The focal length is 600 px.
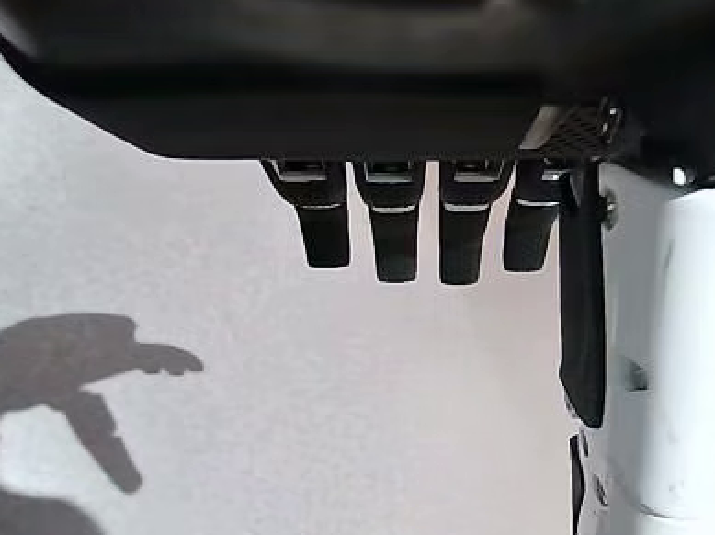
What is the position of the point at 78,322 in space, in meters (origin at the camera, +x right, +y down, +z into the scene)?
(-0.270, 0.057, 0.615)

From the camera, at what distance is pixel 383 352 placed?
0.798m

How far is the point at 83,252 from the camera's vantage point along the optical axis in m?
0.639

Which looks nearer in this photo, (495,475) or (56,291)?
(56,291)

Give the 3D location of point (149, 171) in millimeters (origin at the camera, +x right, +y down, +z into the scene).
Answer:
(-227, -103, 706)

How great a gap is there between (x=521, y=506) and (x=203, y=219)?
0.608 metres

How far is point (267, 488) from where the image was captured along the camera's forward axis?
65.8 centimetres

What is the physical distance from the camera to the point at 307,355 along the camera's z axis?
0.733 m

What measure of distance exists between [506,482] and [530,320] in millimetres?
278

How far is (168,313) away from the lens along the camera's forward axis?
0.660 meters

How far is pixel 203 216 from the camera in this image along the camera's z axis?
2.360ft

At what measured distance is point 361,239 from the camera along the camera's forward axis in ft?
2.732

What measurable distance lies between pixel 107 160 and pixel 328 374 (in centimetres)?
33.9

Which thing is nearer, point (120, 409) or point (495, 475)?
point (120, 409)

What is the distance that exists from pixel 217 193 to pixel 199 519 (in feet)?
1.201

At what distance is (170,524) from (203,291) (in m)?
0.246

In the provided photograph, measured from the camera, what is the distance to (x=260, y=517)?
645 millimetres

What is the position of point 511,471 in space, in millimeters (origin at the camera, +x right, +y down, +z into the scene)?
(235, 314, 861)

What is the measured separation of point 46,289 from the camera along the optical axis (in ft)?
2.007

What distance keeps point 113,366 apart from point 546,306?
695 millimetres
